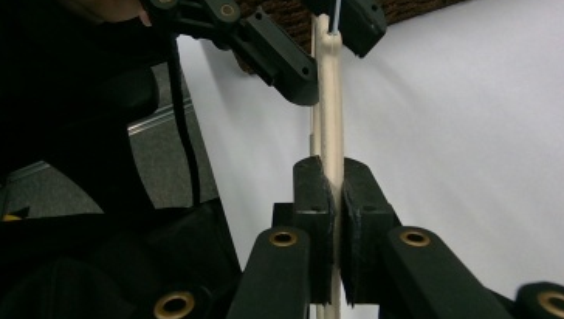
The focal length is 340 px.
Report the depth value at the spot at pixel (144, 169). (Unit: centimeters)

125.2 centimeters

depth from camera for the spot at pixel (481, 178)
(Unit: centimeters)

23.6 centimeters

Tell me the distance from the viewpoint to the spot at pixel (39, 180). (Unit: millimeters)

1321 millimeters

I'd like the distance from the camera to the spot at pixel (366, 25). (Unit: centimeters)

14.3 centimeters

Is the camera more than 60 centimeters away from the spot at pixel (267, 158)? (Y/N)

N

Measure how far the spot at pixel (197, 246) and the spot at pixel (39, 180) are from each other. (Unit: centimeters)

127.1 centimeters

